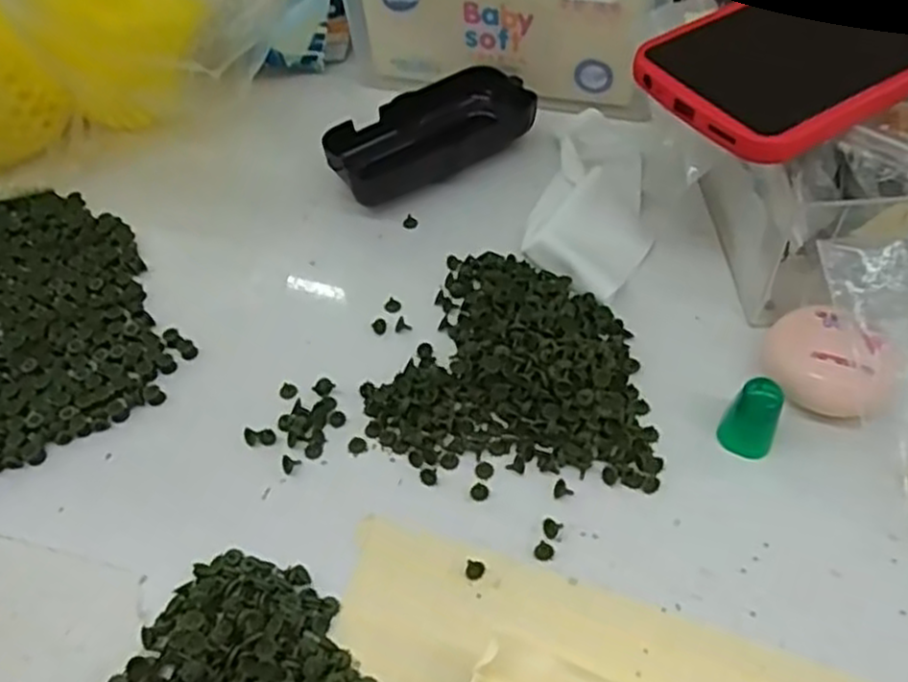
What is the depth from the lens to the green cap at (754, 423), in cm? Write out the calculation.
Edges: (768, 377), (736, 455)
True size across the view ≈ 3.1 cm
Size in pixels = √((768 − 736)² + (455 − 377)²) = 84 px
Focal length ≈ 770 px
Distance from the camera = focal length × true size / size in pixels = 770 × 3.1 / 84 = 28.4 cm
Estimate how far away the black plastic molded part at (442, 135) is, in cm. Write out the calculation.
Edges: (342, 180), (531, 90)
True size across the view ≈ 11.0 cm
Size in pixels = √((531 − 342)² + (180 − 90)²) = 209 px
Distance from the camera = focal length × true size / size in pixels = 770 × 11.0 / 209 = 40.5 cm
